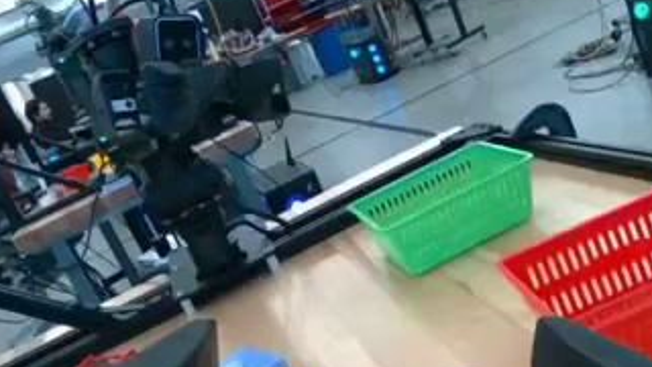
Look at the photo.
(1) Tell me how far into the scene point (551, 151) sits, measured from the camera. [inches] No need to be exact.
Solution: That's 28 in.
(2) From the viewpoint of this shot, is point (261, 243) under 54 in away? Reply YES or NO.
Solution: YES.
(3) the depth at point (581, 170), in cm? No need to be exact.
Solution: Around 65 cm.
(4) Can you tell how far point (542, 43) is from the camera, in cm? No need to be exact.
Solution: Looks like 484 cm.
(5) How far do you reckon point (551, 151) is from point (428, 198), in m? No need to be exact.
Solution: roughly 0.15 m
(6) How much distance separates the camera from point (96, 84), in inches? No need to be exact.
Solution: About 22 in from the camera.
